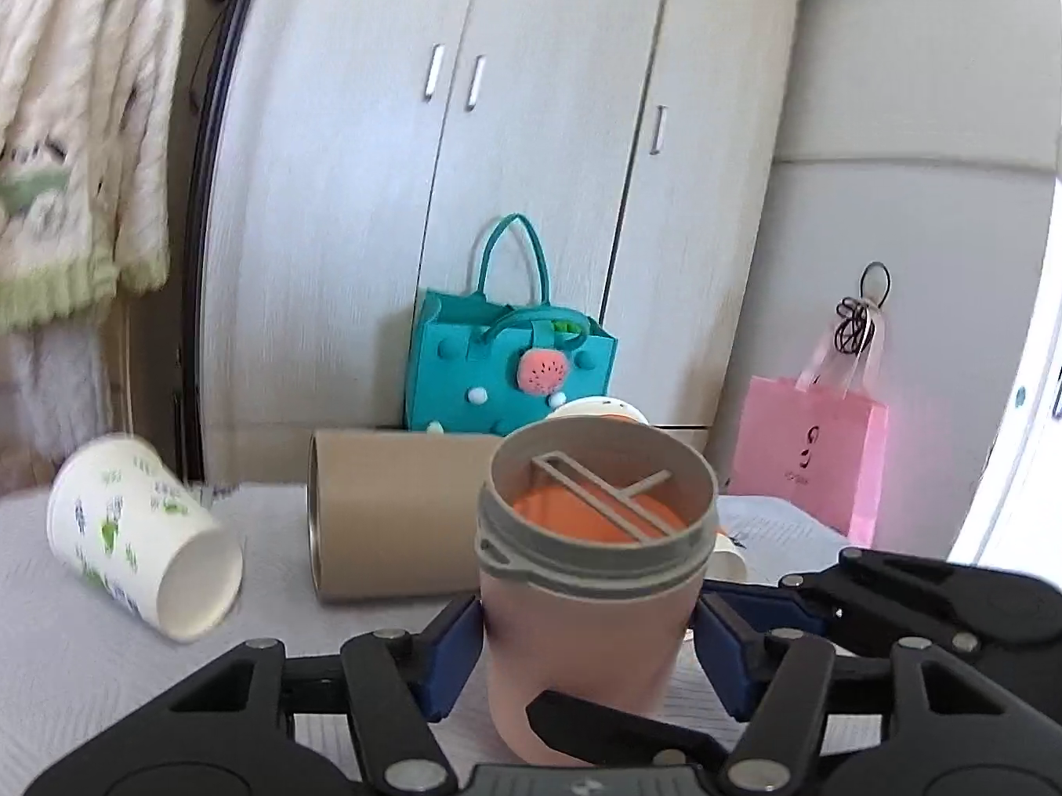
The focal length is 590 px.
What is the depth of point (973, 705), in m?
0.073
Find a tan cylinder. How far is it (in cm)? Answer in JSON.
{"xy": [390, 500], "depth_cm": 22.7}
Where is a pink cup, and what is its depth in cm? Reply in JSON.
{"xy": [586, 616], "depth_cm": 12.2}
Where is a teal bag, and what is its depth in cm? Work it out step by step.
Location: (487, 366)
Opposite edges: (406, 412), (554, 305)
Size in pixels = √((554 − 406)² + (412 − 305)²) = 183 px
Actual size ≈ 26.2 cm
Depth = focal length × actual size / size in pixels = 590 × 26.2 / 183 = 84.5 cm
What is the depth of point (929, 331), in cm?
80.8
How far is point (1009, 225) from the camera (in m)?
0.647
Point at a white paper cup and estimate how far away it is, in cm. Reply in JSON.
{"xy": [125, 525], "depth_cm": 17.4}
